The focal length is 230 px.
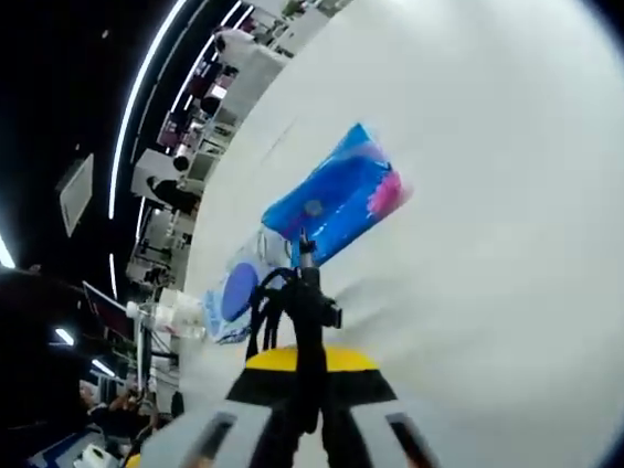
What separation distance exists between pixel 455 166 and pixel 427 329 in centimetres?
10.7

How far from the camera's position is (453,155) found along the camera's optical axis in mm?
135

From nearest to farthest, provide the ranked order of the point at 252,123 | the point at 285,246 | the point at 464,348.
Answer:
the point at 464,348 → the point at 285,246 → the point at 252,123

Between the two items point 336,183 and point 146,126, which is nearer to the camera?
point 336,183

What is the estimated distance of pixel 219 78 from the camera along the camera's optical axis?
2478 millimetres

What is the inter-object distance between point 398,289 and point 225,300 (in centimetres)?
27.7

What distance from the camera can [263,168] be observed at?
43.7cm

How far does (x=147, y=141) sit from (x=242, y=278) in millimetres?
5585

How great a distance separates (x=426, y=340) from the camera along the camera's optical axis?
112 mm

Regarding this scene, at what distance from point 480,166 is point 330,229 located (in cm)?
13.5

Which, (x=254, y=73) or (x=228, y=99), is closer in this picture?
(x=254, y=73)

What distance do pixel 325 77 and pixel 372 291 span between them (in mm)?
405

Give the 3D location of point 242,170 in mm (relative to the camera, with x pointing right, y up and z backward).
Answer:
(-181, 167, -573)

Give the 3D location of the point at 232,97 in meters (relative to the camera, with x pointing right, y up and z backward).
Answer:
(-0.459, 0.804, -1.134)

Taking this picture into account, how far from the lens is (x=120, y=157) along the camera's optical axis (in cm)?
331.4

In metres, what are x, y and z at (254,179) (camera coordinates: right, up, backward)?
(-0.117, 0.112, -0.456)

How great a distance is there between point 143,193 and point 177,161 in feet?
9.98

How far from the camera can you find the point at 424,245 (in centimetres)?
13.6

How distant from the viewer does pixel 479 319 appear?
0.302 ft

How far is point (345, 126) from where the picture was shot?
256 mm

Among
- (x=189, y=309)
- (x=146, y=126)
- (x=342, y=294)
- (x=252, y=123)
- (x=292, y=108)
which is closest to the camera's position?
(x=342, y=294)

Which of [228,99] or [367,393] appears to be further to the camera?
[228,99]

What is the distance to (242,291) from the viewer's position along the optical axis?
297 millimetres
